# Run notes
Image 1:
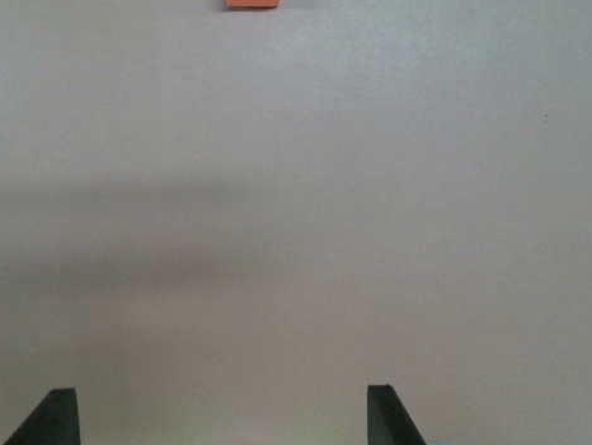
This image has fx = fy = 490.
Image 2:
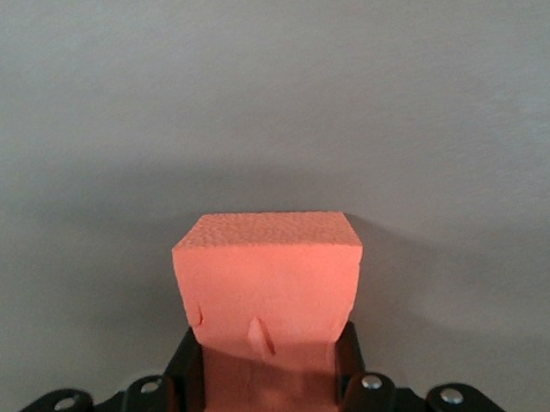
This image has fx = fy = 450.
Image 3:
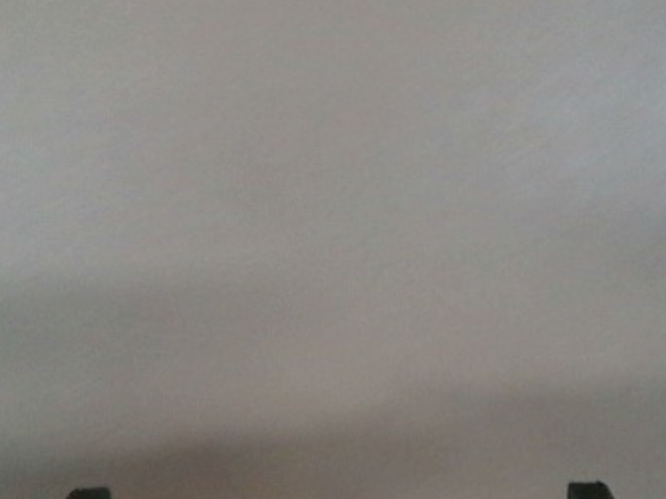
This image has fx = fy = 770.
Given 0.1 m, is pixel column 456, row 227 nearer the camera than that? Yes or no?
No.
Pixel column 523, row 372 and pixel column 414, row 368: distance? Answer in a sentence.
The distance from pixel column 523, row 372 to pixel column 414, row 368 is 0.040 m.
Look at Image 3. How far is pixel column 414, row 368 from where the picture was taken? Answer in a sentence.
Pixel column 414, row 368 lies at roughly 0.277 m from the camera.
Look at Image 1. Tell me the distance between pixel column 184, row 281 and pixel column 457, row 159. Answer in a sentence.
The direct distance between pixel column 184, row 281 and pixel column 457, row 159 works out to 0.379 m.
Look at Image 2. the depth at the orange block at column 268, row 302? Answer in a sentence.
The camera is separated from the orange block at column 268, row 302 by 0.140 m.
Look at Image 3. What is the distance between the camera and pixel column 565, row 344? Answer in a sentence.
The scene depth at pixel column 565, row 344 is 0.276 m.
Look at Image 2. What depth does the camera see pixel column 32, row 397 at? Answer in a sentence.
Along the camera's viewing axis, pixel column 32, row 397 is 0.213 m out.
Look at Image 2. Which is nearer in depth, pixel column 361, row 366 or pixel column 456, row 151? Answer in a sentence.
Of pixel column 361, row 366 and pixel column 456, row 151, the lower depth value goes to pixel column 361, row 366.
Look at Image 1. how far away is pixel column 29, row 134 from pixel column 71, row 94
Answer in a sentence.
The distance from pixel column 71, row 94 to pixel column 29, row 134 is 0.074 m.
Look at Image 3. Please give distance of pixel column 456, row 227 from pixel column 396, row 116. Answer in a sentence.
Going straight from pixel column 456, row 227 to pixel column 396, row 116 covers 0.045 m.
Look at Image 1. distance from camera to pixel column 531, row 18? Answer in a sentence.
The estimated depth of pixel column 531, row 18 from the camera is 0.588 m.
